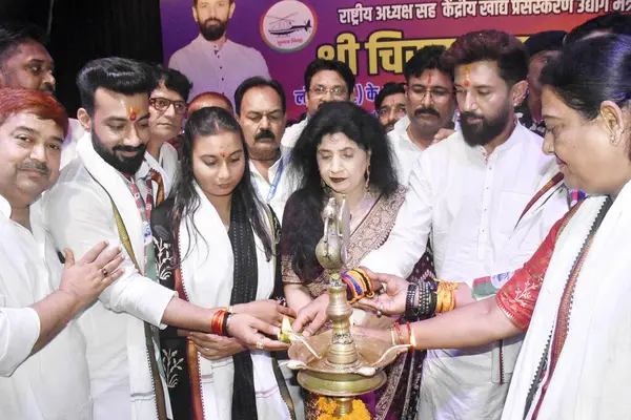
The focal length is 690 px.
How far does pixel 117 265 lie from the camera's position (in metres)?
2.60

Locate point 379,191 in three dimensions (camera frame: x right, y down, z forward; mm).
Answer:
(308, -89, 3324)

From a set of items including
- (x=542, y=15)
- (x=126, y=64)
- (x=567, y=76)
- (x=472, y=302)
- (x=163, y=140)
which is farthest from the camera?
(x=542, y=15)

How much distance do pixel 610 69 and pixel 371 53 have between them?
5121 mm

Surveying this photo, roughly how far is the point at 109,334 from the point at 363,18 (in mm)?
4744

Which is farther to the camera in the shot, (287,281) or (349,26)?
(349,26)

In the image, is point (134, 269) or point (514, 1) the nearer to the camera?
point (134, 269)

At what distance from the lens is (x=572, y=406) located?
1.90 metres

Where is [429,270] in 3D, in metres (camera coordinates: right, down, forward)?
(0.58, 0.31, 3.51)

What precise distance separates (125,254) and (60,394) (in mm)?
622

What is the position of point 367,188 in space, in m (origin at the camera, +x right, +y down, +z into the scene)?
(0.25, -0.10, 3.33)

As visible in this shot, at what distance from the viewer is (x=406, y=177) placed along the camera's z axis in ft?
13.3

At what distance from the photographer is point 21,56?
4004 mm

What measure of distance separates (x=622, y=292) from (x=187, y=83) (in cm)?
368

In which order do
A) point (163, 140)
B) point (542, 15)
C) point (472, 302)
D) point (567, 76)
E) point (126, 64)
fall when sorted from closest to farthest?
1. point (567, 76)
2. point (472, 302)
3. point (126, 64)
4. point (163, 140)
5. point (542, 15)

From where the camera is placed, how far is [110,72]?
299 cm

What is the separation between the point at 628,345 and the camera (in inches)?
70.5

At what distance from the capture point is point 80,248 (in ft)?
8.95

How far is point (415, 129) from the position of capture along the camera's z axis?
441 centimetres

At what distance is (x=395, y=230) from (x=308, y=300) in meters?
0.54

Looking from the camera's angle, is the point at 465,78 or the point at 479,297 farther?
the point at 465,78

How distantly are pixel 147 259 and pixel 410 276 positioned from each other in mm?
1305

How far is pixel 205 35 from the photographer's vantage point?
695 cm
